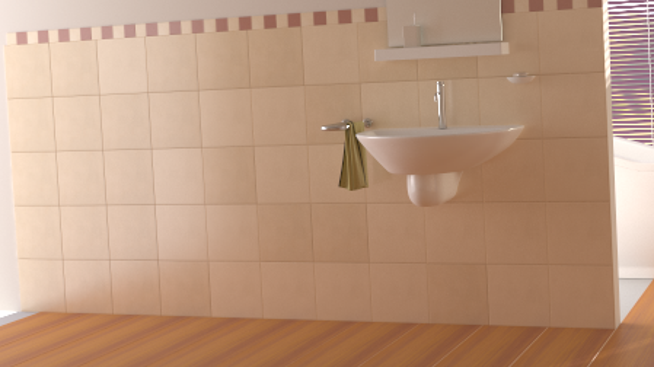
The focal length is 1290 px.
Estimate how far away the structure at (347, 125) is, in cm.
557.8
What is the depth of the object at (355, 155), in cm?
555.9
